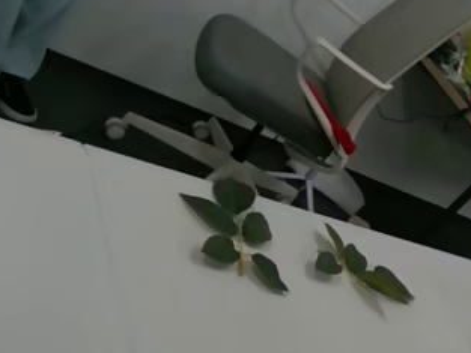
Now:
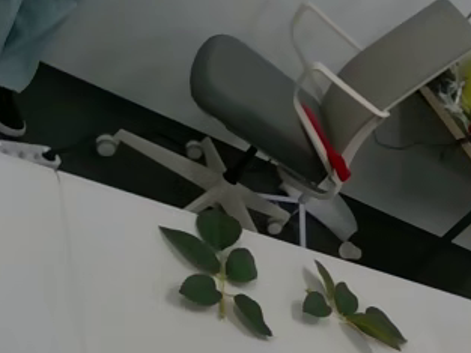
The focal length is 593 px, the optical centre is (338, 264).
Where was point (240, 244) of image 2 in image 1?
[254, 208]
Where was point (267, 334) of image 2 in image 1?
[283, 289]
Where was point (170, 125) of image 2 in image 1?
[176, 106]
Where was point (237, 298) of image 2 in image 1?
[254, 257]
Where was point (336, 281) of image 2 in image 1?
[345, 243]
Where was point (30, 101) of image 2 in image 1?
[39, 88]
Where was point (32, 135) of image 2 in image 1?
[43, 121]
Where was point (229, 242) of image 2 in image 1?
[244, 207]
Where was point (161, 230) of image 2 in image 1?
[181, 197]
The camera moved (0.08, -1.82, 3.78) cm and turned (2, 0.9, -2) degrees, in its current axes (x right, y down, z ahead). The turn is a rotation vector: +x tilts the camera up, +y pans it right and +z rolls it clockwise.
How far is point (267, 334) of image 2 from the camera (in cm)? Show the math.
Match in image 1: (283, 289)
Lens distortion: small
Without the rotation = (283, 289) rotated by (-2, -0.9, 2) degrees = (272, 308)
Shift in y = 308 - 334 = -26 px
Pixels from centre = 308 - 264 = 44 px
Depth = (focal length * move down - pixels from centre * move ahead) / shift = (593 * (-1.82) - 44 * 3.78) / (-26) = (-1079.26 - 166.32) / (-26) = -1245.58 / (-26) = 47.9 cm
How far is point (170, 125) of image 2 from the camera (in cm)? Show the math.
Match in image 1: (176, 106)
Lens distortion: small
Without the rotation = (176, 106) rotated by (-2, -0.9, 2) degrees = (173, 122)
Shift in x = 173 - 170 = 3 px, too small to triangulate
Estimated depth: about 217.0 cm
